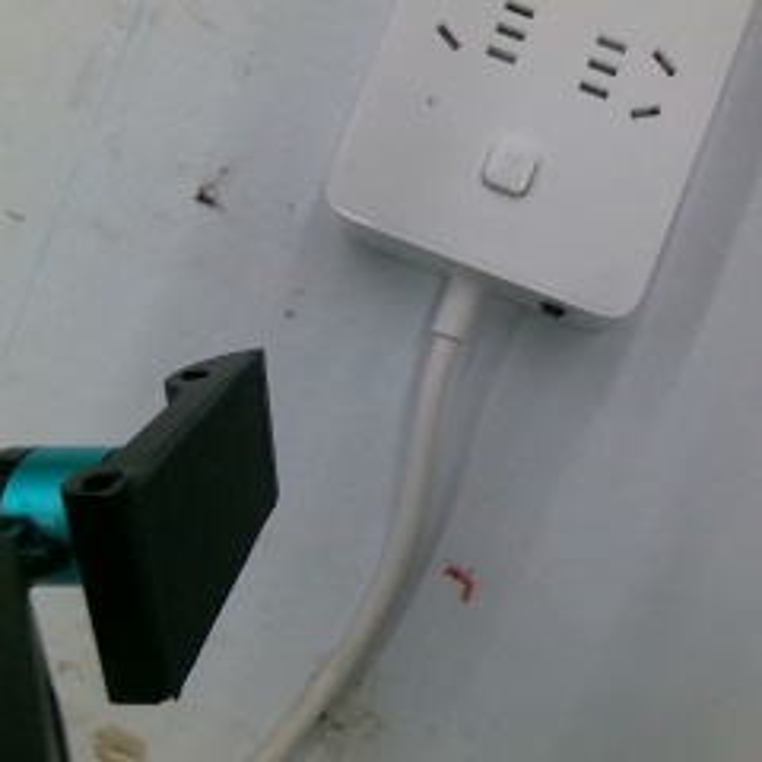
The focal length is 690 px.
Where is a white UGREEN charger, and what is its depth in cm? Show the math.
Position in the image: (531, 112)
Edges: (376, 55), (688, 172)
Size in pixels = sqrt((688 - 376)**2 + (172 - 55)**2) = 333 px
Physical size ~ 8.4 cm
Distance = focal length * physical size / size in pixels = 690 * 8.4 / 333 = 17.4 cm
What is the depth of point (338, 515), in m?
0.202
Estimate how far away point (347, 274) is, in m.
0.203
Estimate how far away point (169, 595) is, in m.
0.074
